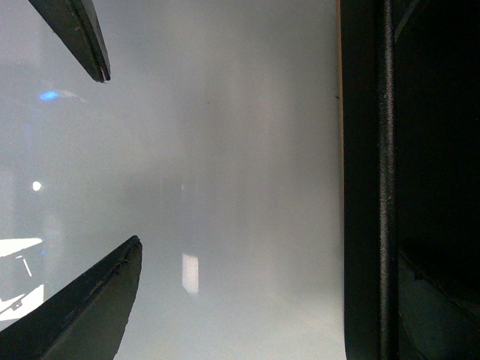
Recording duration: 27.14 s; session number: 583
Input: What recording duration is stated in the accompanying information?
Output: The stated recording duration is 27.14 s.
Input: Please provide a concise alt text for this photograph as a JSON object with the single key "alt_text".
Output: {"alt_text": "Close-up of a smooth, pale surface with bright reflections on the left, a black vertical edge on the right, and dark gripper fingers at the borders."}
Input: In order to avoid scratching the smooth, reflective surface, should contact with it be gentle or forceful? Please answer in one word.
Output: Gentle
Input: Should the hand be moved left or right to match up with the point at column 386, row 188?
Output: Right.
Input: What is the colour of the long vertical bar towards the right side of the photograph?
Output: Black
